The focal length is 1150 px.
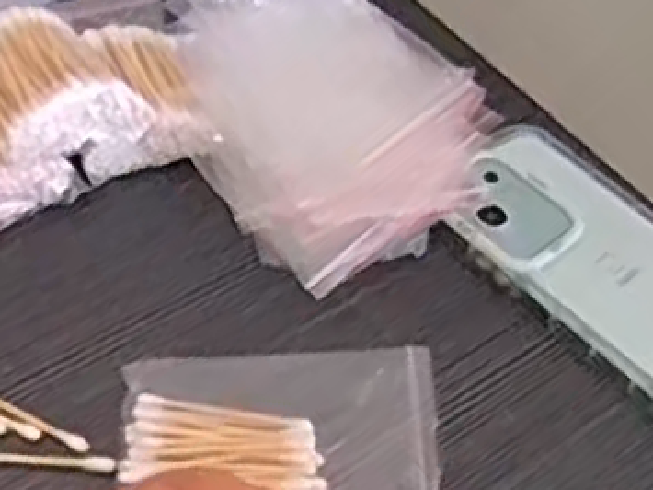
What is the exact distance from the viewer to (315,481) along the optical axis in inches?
16.81

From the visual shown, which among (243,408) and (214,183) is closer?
(243,408)

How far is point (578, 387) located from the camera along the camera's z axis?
0.474 m

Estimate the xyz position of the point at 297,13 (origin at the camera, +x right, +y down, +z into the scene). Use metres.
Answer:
(-0.014, -0.109, 0.546)

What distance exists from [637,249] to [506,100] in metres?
0.111

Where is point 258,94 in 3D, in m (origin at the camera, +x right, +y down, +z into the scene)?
(-0.030, -0.067, 0.512)

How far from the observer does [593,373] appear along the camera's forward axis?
471 millimetres

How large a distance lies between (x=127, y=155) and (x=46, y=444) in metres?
0.142

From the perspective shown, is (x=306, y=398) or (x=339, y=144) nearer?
(x=306, y=398)

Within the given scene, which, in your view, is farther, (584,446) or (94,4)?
(94,4)

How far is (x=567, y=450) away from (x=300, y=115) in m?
0.186

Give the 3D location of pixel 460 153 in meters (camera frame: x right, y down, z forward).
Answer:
(0.061, -0.041, 0.523)

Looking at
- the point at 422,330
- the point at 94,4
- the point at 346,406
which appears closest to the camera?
the point at 346,406

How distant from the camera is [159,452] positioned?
0.429 metres

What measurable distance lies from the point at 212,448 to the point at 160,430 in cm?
2.1

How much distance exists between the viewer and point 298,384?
457 mm

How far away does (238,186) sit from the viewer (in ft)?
1.637

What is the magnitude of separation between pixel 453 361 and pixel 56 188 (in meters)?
0.188

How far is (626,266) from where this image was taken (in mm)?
514

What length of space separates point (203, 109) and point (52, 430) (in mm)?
159

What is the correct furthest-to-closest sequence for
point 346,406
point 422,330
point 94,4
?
point 94,4
point 422,330
point 346,406

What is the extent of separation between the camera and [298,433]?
1.426 feet

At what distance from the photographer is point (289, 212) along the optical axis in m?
0.493
